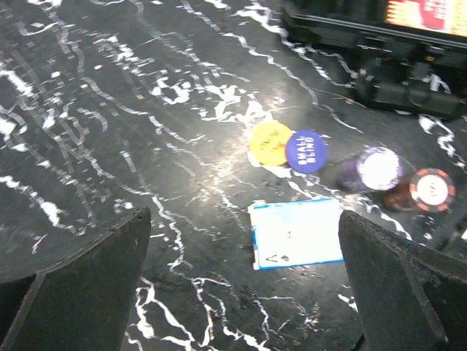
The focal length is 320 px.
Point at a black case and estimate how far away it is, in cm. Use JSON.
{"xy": [402, 52], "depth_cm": 33.8}
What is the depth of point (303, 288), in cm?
34.1
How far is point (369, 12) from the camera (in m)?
0.36
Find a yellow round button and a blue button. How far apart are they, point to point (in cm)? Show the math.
Yellow round button: at (272, 133), depth: about 35.4 cm
Blue button: at (307, 148), depth: about 35.0 cm
Offset in the image plane: about 4.1 cm
Depth offset = 35.4 - 35.0 = 0.4 cm
Distance = sqrt(offset in the image plane^2 + depth offset^2) = sqrt(4.1^2 + 0.4^2) = 4.1 cm
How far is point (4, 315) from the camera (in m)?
0.06
